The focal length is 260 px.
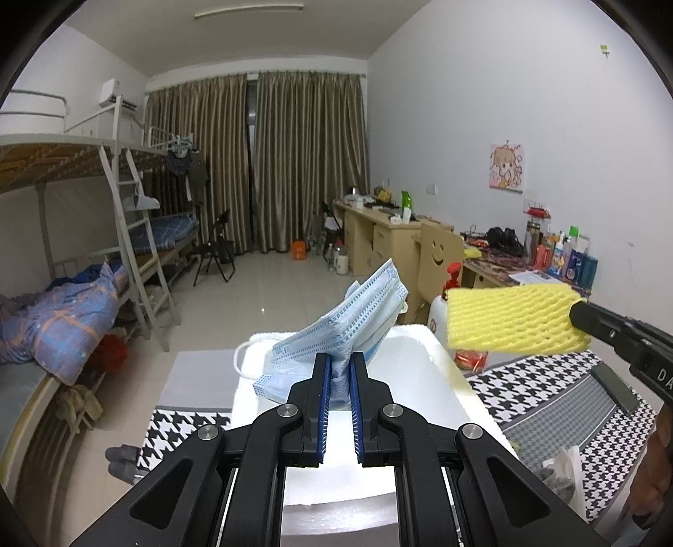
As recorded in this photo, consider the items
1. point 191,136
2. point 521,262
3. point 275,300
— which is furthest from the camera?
point 191,136

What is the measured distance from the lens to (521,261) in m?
1.07

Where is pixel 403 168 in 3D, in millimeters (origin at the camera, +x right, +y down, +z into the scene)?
(714, -1362, 2542)

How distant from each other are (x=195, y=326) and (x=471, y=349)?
6.882 ft

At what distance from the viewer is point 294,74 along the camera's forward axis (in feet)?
8.73

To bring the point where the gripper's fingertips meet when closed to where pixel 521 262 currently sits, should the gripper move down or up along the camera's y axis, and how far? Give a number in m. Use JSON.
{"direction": "up", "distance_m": 0.188}

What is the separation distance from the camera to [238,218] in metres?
3.35

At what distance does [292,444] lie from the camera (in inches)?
2.49

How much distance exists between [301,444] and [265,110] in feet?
12.75

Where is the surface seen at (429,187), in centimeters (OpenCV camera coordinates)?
(83.2, -95.8, 212.3)

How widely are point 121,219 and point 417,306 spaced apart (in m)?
1.92

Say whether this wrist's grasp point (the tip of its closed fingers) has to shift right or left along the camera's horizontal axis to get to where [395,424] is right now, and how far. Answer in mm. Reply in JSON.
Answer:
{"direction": "right", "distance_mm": 17}

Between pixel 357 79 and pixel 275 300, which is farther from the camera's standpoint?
pixel 357 79

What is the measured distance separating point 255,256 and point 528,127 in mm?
3416

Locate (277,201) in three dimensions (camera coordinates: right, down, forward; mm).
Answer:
(-841, -1275, 3382)

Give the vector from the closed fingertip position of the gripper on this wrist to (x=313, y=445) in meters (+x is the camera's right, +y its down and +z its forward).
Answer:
(-0.007, 0.008, -0.067)

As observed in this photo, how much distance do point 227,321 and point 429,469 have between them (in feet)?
6.91

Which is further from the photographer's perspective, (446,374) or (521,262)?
(521,262)

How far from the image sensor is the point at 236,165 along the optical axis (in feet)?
10.04

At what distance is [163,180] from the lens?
2816 mm

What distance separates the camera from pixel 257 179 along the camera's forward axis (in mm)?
3214

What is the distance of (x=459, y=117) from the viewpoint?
59.24 inches

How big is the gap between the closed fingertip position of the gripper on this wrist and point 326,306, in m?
2.09

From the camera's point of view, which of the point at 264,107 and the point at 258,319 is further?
the point at 264,107

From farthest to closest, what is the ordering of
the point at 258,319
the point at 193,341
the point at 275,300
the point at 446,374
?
the point at 275,300 > the point at 258,319 > the point at 193,341 > the point at 446,374

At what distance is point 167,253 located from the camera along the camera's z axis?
2237 mm

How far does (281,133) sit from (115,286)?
295.9 cm
